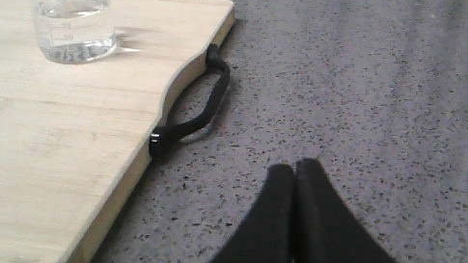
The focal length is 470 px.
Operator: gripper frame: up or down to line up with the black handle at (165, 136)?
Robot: down
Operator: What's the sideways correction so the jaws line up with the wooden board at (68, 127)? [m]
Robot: left 0.111 m
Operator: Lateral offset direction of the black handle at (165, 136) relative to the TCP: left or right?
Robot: left
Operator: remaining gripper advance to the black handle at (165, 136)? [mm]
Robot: 106 mm
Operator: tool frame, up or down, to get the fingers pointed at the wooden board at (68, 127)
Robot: down
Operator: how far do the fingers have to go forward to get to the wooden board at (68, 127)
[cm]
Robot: 11.1 cm
